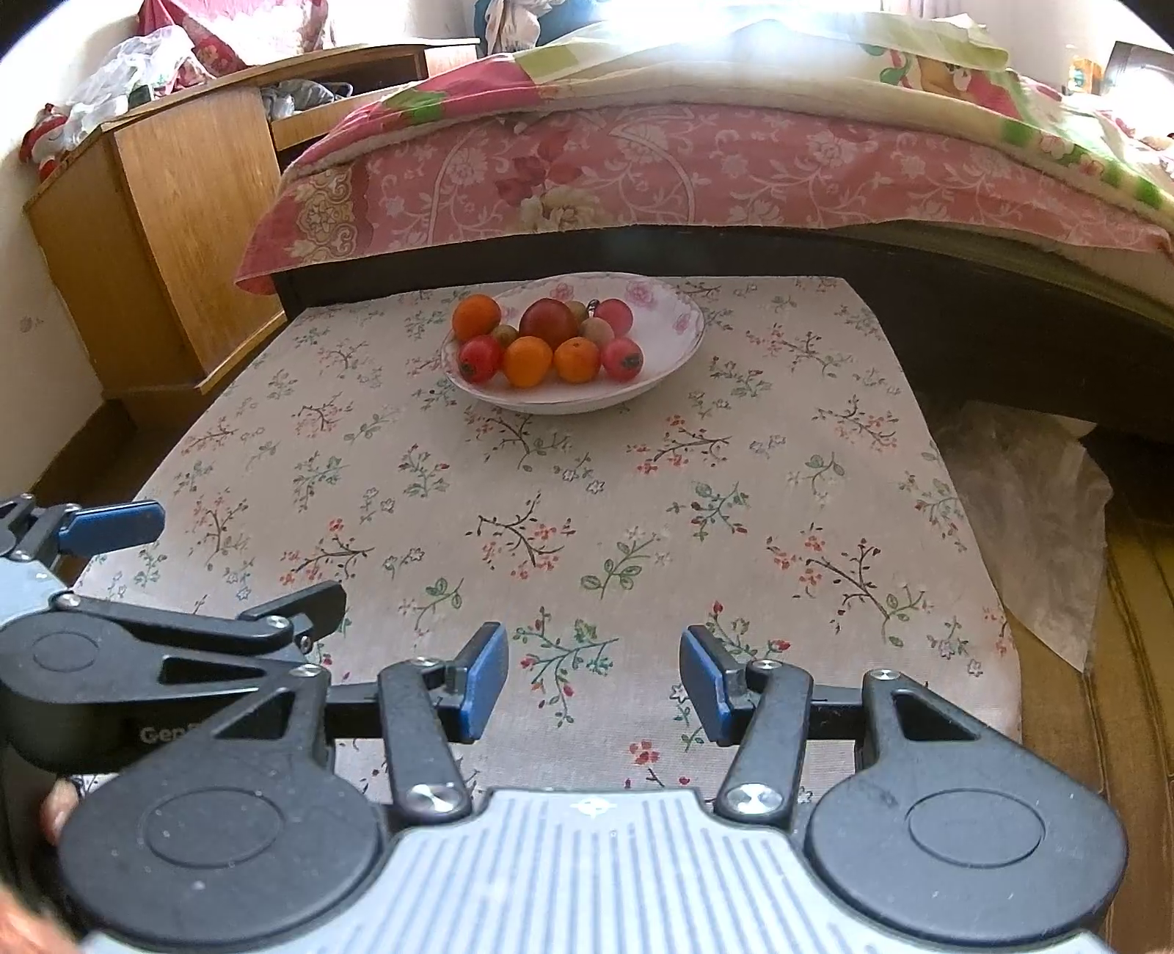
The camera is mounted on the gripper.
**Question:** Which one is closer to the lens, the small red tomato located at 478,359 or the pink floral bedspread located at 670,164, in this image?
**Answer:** the small red tomato

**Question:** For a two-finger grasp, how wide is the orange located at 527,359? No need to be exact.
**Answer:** ~3 centimeters

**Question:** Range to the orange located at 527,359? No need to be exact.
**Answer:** ~35 centimeters

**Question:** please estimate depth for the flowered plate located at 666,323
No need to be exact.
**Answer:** ~38 centimeters

